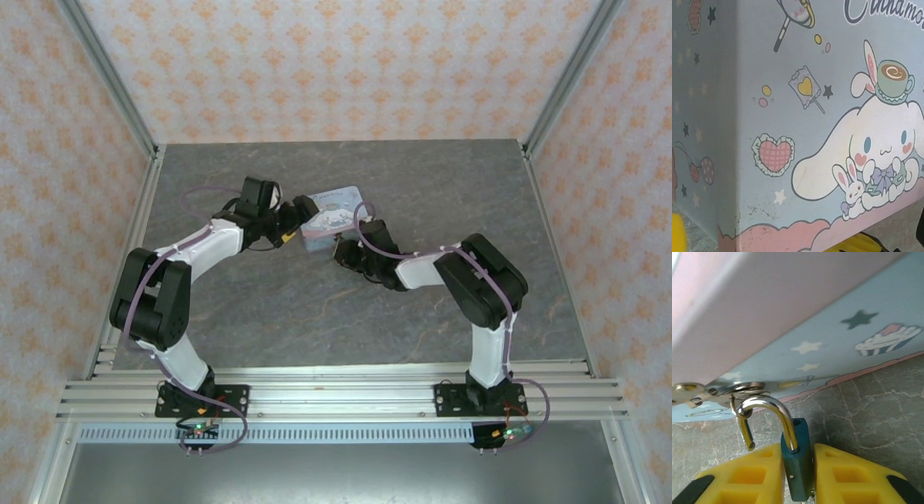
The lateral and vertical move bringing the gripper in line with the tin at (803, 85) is 0.6 centimeters to the left and 3.2 centimeters up.
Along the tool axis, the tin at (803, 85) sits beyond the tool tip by 4.0 centimeters.
